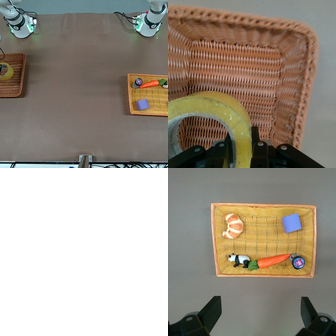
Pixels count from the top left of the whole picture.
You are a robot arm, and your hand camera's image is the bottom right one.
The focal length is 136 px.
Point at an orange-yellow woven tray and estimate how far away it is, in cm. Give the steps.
Pixel: (262, 238)
Endpoints: (213, 239), (315, 240)
Apparent size = √((315 − 213)² + (240 − 239)²) = 102 px
Actual size ≈ 39.7 cm
Distance = focal length × actual size / apparent size = 136 × 39.7 / 102 = 52.9 cm
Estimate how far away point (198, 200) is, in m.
0.555
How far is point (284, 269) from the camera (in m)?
0.583
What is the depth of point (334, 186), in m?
0.558
